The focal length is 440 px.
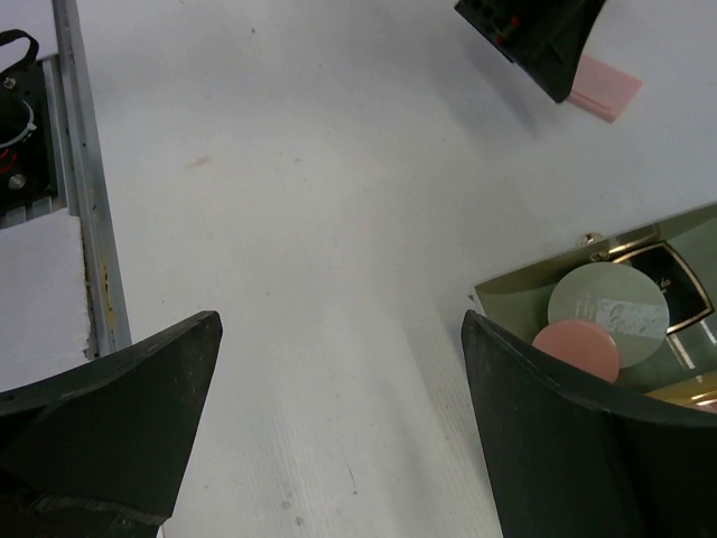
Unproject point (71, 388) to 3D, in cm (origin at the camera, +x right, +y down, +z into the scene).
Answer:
(-5.5, 2.2, 8.3)

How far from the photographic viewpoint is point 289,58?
0.502 metres

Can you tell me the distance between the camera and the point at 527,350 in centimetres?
10.9

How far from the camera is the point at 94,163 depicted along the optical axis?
1.619 ft

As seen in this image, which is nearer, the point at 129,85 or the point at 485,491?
the point at 485,491

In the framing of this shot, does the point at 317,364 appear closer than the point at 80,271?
Yes

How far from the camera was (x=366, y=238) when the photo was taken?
0.414m

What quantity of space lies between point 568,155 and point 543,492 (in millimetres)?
406

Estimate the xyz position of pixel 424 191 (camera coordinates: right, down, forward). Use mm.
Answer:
(63, -82, 425)

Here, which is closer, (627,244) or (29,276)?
(627,244)

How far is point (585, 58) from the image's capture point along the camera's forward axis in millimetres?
446

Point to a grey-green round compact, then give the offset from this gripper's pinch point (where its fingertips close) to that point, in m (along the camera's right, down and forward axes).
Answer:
[605,314], offset (0.178, 0.010, 0.155)

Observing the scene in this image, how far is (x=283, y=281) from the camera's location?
0.409 m

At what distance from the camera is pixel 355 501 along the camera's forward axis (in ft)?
1.113

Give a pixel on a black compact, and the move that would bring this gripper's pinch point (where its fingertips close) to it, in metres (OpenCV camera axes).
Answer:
[670,283], offset (0.235, -0.011, 0.169)

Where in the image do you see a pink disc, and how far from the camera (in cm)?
[575,348], 29.8 cm

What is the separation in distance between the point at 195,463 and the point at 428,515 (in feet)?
0.633

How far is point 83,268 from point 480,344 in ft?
1.441

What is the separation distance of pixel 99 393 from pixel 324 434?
0.297 metres

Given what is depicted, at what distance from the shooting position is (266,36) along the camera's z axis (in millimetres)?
519
